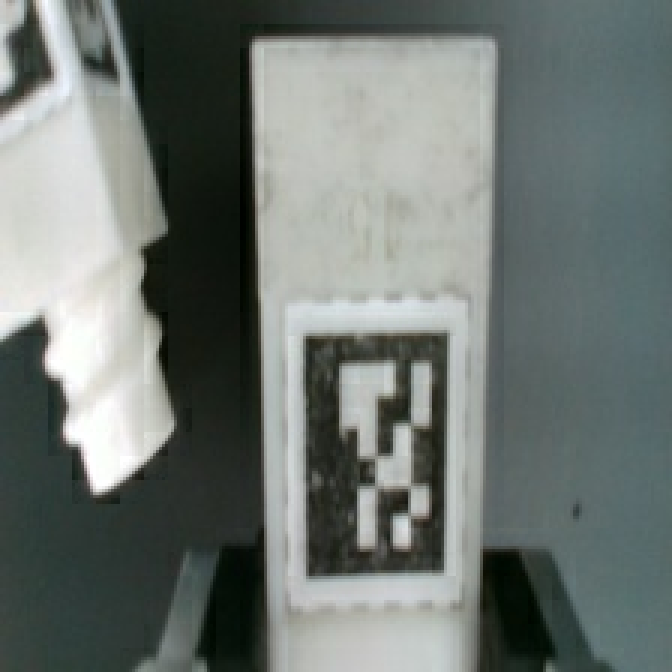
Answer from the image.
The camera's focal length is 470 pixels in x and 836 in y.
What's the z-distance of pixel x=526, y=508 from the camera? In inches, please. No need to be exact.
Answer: About 6 inches.
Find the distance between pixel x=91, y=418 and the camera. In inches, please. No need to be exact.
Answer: About 4 inches.
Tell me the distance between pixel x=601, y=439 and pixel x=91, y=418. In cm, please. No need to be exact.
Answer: About 14 centimetres.
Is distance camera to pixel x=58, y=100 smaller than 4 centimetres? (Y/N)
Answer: N.
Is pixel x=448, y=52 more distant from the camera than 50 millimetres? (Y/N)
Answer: Y.
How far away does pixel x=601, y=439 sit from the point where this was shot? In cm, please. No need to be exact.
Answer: About 14 centimetres.
